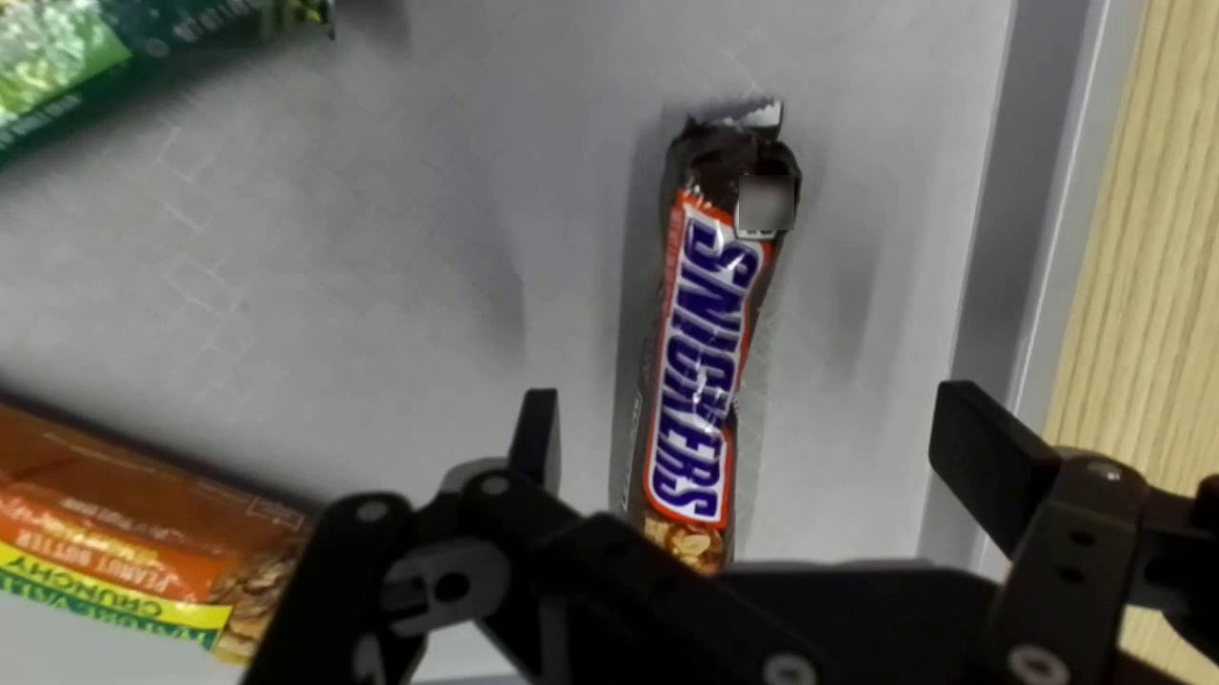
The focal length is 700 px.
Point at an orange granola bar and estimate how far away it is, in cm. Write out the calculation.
Pixel: (115, 542)
Endpoints: (100, 619), (157, 459)
Span in the image = sqrt((157 - 100)^2 + (619 - 459)^2) = 170 px
Real span: about 4.1 cm
Distance = focal length * real span / span in the image = 700 * 4.1 / 170 = 16.9 cm
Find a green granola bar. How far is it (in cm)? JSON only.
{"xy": [57, 76], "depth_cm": 13.1}
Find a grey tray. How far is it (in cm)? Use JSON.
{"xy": [287, 286], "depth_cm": 17.5}
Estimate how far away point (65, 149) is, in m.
0.158
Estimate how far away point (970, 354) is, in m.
0.196
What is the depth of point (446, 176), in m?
0.168
